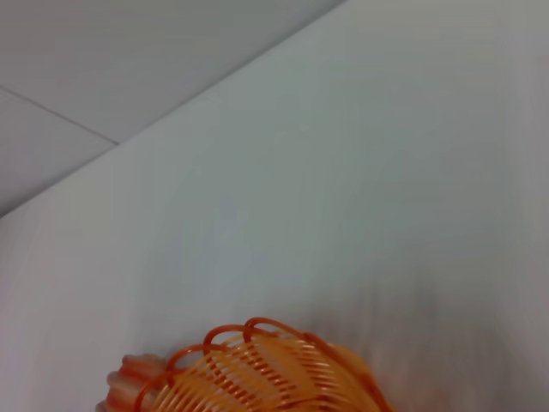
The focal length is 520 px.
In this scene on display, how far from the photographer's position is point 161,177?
0.46 m

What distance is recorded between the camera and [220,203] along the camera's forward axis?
14.83 inches

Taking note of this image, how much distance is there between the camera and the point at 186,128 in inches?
17.89

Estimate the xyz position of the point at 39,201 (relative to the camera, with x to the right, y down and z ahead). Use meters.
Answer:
(-0.301, -0.007, 0.657)

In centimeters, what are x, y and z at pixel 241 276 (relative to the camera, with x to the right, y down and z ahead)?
(-2.5, 4.5, 33.3)

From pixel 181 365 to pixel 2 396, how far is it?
0.31 m

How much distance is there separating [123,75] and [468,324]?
343 mm

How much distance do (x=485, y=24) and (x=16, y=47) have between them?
34.5 centimetres

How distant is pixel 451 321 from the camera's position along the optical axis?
224mm

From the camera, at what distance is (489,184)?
0.767 feet

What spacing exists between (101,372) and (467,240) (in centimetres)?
30.8

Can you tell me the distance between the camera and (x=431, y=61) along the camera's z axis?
0.28m

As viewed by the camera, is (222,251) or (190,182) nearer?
(222,251)

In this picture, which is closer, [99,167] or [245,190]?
[245,190]

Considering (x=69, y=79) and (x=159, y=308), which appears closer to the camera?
(x=159, y=308)

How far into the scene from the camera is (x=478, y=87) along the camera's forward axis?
25.6 centimetres

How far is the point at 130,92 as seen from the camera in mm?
460
